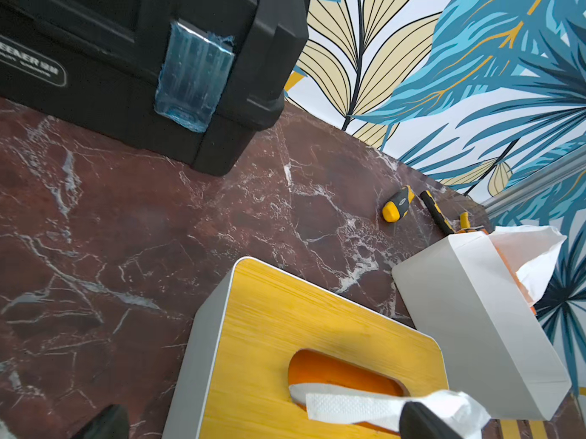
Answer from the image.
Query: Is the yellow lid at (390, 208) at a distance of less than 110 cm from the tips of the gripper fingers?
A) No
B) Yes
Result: B
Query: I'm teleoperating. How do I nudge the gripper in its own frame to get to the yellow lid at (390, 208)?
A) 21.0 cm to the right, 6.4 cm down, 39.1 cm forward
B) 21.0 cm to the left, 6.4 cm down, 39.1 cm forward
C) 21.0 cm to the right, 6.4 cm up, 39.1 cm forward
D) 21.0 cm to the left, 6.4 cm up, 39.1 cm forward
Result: A
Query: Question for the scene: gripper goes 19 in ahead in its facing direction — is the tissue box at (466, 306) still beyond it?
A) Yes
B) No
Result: B
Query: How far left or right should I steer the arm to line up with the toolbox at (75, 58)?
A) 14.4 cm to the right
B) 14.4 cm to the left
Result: B
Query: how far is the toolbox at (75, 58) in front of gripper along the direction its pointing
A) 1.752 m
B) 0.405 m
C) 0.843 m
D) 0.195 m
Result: D
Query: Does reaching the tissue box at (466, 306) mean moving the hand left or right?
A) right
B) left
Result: A
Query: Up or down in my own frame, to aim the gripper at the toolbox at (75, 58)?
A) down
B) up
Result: B
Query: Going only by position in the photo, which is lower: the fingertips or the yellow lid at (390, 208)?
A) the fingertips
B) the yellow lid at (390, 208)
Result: A
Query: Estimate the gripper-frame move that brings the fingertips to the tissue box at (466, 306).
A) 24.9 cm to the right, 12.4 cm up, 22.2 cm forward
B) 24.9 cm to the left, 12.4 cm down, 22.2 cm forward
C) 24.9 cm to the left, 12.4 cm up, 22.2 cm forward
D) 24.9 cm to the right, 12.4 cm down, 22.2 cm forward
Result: D
